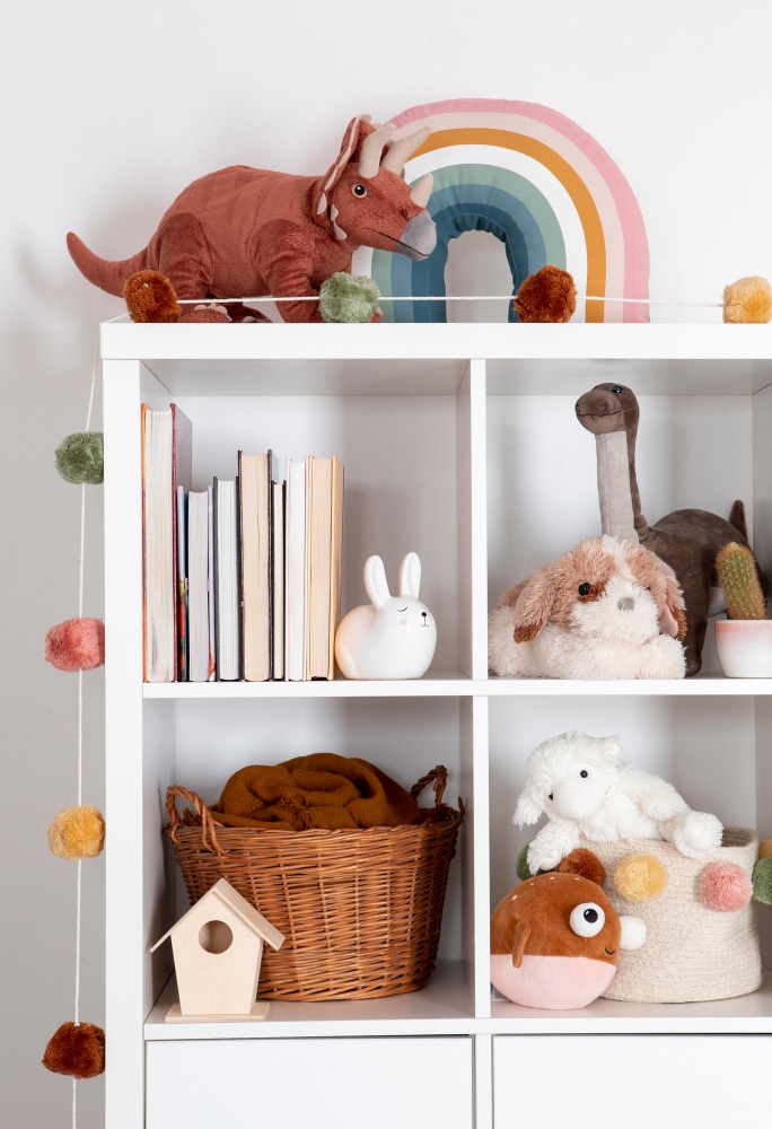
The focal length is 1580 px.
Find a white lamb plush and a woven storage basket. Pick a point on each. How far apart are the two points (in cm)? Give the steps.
White lamb plush: pixel (603, 802), depth ≈ 162.5 cm
Woven storage basket: pixel (332, 894), depth ≈ 156.5 cm
Gap in the image plane ≈ 28.9 cm
Depth gap = 162.5 − 156.5 = 6.0 cm
Total distance = √(gap in the image plane² + depth gap²) = √(28.9² + 6.0²) = 29.5 cm
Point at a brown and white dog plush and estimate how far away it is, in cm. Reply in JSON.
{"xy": [591, 616], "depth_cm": 158.6}
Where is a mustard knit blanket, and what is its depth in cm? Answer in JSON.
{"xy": [315, 796], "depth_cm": 161.2}
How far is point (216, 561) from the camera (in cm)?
157.3
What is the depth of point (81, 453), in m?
1.572
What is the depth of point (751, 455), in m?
1.809
